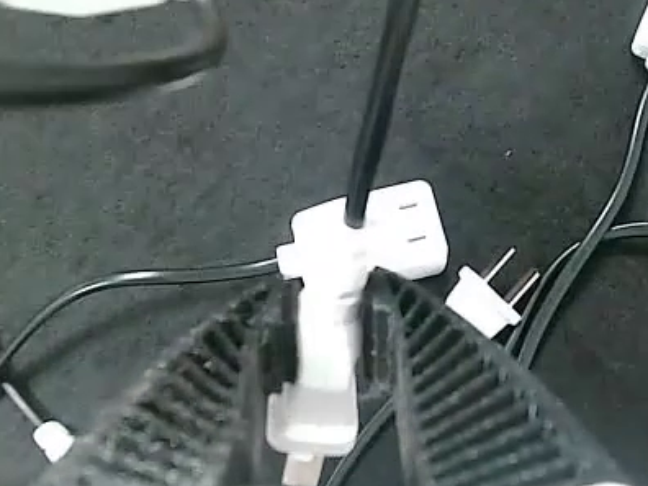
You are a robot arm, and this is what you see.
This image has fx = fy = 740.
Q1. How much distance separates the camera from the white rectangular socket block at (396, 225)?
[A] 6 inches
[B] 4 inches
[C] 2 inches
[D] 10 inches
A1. [D] 10 inches

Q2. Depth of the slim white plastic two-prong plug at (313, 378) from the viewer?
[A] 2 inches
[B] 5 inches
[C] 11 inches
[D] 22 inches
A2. [B] 5 inches

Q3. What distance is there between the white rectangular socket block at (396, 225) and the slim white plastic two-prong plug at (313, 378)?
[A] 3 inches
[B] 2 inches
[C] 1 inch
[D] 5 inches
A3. [D] 5 inches

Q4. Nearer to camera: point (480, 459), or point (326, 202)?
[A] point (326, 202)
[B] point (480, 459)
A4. [B] point (480, 459)

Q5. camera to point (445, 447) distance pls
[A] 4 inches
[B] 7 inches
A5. [A] 4 inches

